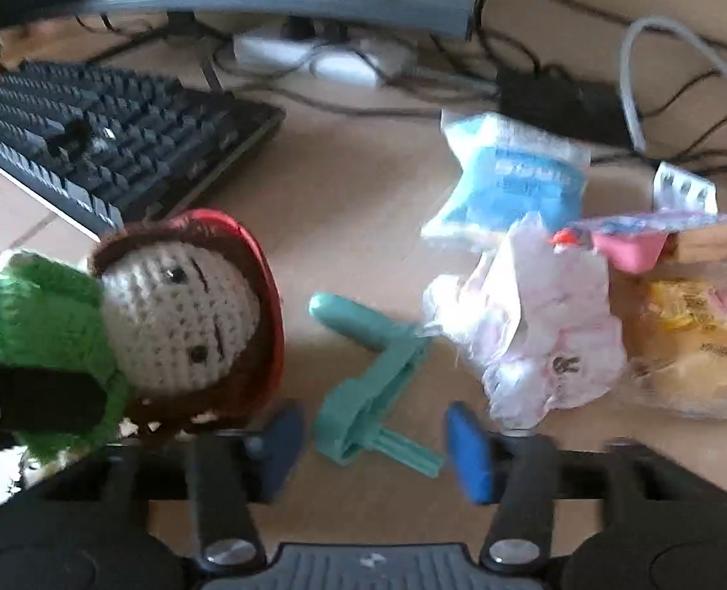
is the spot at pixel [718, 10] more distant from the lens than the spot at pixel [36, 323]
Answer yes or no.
yes

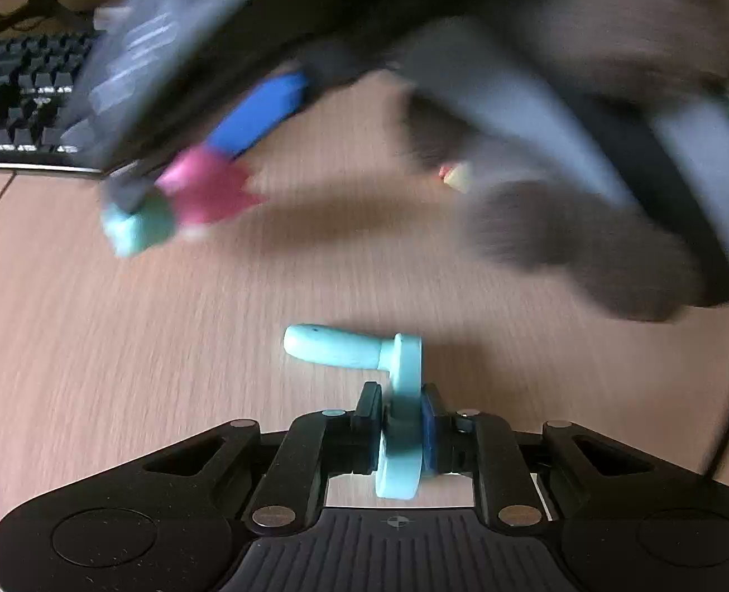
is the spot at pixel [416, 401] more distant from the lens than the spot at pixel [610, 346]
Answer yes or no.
no

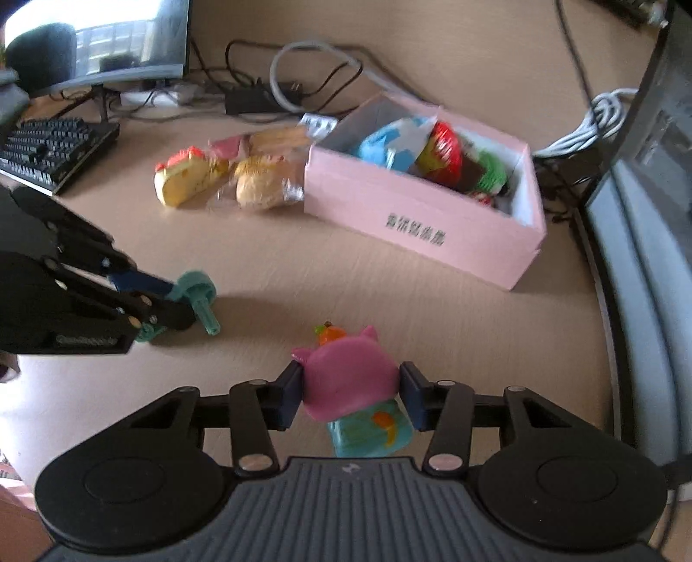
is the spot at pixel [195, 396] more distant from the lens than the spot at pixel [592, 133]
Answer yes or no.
no

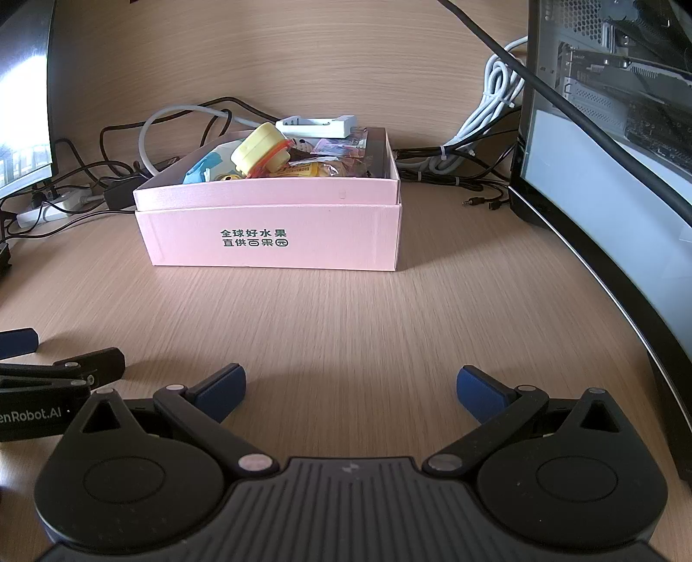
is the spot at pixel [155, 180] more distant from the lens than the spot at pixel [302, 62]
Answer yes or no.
no

